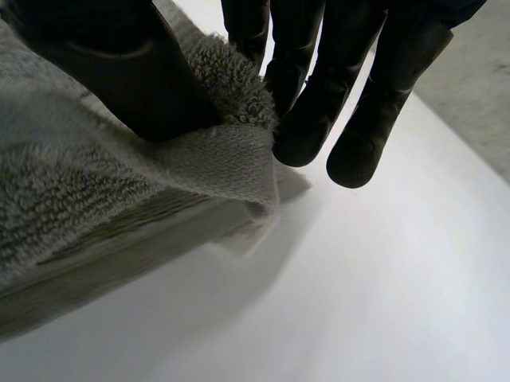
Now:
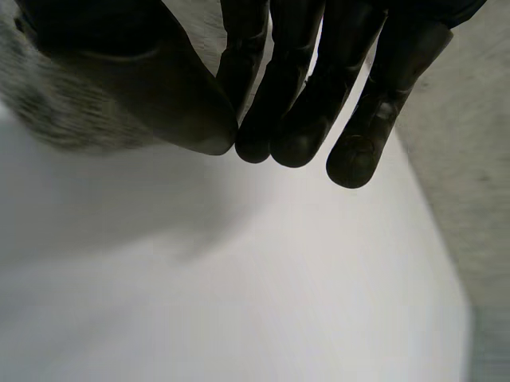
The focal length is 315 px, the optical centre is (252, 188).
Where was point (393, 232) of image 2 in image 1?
[401, 155]
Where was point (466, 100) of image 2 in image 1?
out of view
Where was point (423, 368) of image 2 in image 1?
[489, 293]
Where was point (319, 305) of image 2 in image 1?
[299, 242]
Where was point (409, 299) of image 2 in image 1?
[444, 220]
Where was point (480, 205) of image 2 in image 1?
[507, 99]
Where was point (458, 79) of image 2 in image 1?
out of view
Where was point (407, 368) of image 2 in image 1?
[463, 297]
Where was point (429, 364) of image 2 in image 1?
[499, 288]
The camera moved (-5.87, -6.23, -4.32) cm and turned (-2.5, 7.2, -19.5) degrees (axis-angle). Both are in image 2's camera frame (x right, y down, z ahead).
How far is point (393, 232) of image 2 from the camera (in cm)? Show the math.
In image 1: (401, 155)
Lens distortion: small
Corrected for the turn = (401, 155) rotated by (2.5, -7.2, 19.5) degrees = (360, 186)
Parallax in y = 186 − 232 = -46 px
Pixels from centre = 186 − 188 = -2 px
Depth = (focal length × move down − pixels from centre × move ahead) / parallax = (315 × (-6.23) − (-2) × (-4.32)) / (-46) = (-1962.45 − 8.64) / (-46) = -1971.09 / (-46) = 42.8 cm
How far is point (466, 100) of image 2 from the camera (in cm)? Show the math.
In image 1: out of view, so can't triangulate
Depth by eye ≈ 54.9 cm
